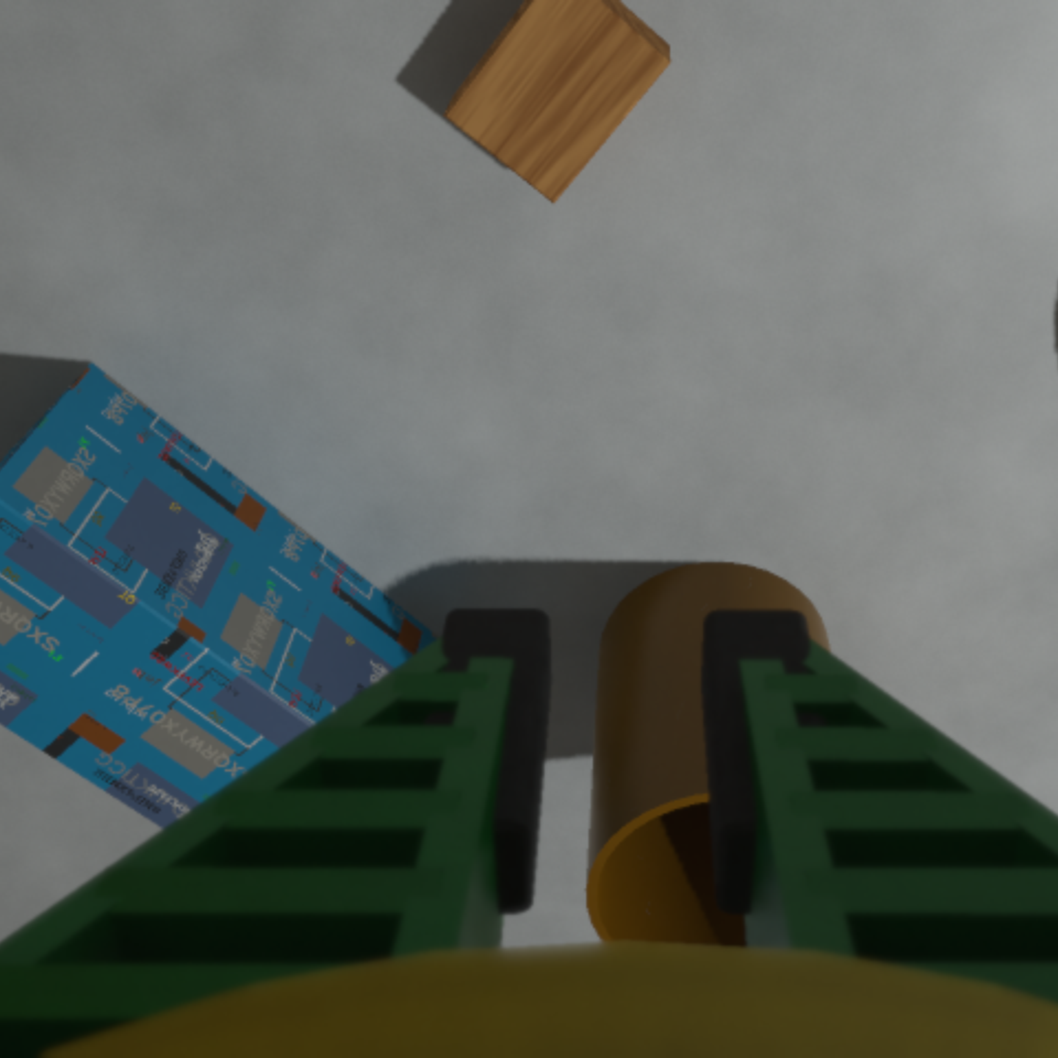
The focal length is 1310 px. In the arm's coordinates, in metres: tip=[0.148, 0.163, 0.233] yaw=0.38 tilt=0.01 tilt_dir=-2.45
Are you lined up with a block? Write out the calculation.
Block: at (558, 87)
Spot straight below the gripper: (643, 10)
Error right in the picture ≈ -0.021 m
Error up in the picture ≈ -0.014 m
Picture right, in the arm's axes = (cos(yaw), sin(yaw)) = (cos(0.38), sin(0.38)) = (0.929, 0.371)
Picture up, in the arm's axes = (-sin(yaw), cos(yaw)) = (-0.371, 0.929)
Move = error right × picture right + error up × picture up = -0.021 × (0.929, 0.371) + (-0.014) × (-0.371, 0.929) = (-0.014, -0.021) m
Target = tip + move = (0.148, 0.163) + (-0.014, -0.021) = (0.134, 0.142) m
Distance to move = √((-0.014)² + (-0.021)²) = 0.025 m
Lined up (within 0.02 m)? 0.025 ≥ 0.02, so no
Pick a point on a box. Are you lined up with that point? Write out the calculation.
Box: at (153, 607)
Spot straight below the gripper: (643, 10)
Error right in the picture ≈ -0.130 m
Error up in the picture ≈ -0.142 m
Picture right, in the arm's axes = (cos(yaw), sin(yaw)) = (cos(0.38), sin(0.38)) = (0.929, 0.371)
Picture up, in the arm's axes = (-sin(yaw), cos(yaw)) = (-0.371, 0.929)
Move = error right × picture right + error up × picture up = -0.130 × (0.929, 0.371) + (-0.142) × (-0.371, 0.929) = (-0.068, -0.180) m
Target = tip + move = (0.148, 0.163) + (-0.068, -0.180) = (0.080, -0.017) m
Distance to move = √((-0.068)² + (-0.180)²) = 0.192 m
Lined up (within 0.02 m)? 0.192 ≥ 0.02, so no
